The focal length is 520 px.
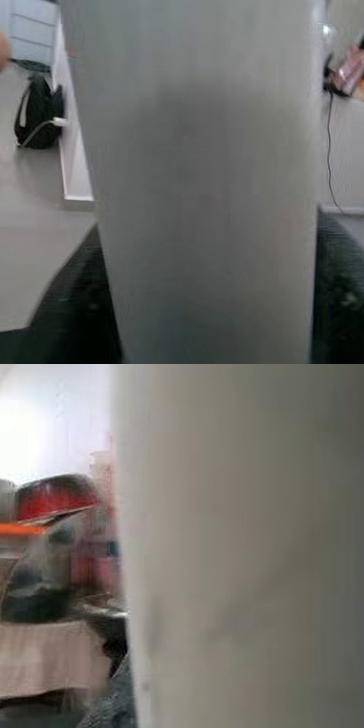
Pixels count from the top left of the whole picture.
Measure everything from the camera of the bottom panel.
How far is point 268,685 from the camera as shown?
0.179 ft

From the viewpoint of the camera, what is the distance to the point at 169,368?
0.057 meters

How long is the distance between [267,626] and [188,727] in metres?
0.015

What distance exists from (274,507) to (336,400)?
0.039ft

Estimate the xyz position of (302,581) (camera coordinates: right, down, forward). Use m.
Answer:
(0.013, 0.004, 0.053)

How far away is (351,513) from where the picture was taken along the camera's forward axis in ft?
0.168

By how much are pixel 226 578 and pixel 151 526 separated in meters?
0.011

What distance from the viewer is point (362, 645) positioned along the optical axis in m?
0.052

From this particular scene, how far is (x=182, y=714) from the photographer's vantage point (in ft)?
0.195

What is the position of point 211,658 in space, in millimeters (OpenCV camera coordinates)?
(3, 13, 58)

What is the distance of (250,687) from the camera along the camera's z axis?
55 mm

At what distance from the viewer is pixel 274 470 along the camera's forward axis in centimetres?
5.2

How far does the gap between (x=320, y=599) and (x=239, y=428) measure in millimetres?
19

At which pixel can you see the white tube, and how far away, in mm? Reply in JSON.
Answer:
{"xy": [360, 575], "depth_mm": 52}

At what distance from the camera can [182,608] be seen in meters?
0.061
